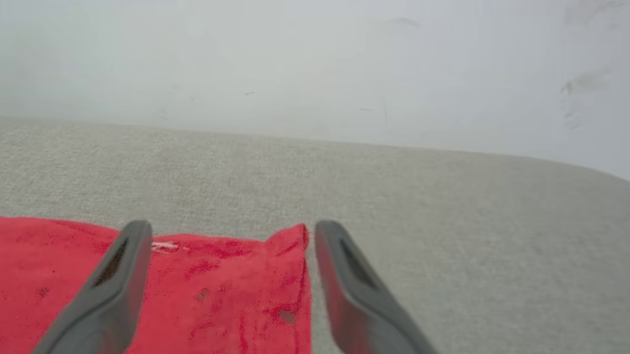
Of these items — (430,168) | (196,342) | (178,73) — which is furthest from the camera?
(178,73)

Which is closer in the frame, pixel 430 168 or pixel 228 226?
pixel 228 226

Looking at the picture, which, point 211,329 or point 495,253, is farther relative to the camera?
point 495,253

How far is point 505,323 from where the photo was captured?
8.33 inches

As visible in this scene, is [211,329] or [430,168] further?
[430,168]

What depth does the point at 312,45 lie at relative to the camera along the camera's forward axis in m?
0.487

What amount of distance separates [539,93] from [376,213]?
1.133ft

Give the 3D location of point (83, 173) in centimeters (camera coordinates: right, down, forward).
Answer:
(-16.1, -0.4, 26.5)

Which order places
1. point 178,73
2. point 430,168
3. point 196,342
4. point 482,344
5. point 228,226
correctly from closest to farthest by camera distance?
point 196,342 < point 482,344 < point 228,226 < point 430,168 < point 178,73

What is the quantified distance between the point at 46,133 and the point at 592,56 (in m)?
0.556

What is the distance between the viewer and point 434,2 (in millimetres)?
471

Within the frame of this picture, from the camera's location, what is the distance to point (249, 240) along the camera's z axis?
0.750ft

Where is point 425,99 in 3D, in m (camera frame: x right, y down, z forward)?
(0.125, -0.090, 0.523)

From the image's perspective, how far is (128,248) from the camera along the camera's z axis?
0.294ft

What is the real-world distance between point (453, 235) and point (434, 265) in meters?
0.035

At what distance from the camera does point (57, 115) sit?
508 mm

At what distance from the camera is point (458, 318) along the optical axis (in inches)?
8.19

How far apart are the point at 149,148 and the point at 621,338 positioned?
0.312 meters

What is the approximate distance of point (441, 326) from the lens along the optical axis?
0.663 feet

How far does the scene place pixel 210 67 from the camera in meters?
0.491

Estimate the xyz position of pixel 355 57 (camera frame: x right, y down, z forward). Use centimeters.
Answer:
(4.3, -13.5, 49.5)

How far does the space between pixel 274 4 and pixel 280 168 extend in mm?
237

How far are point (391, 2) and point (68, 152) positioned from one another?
0.357 meters
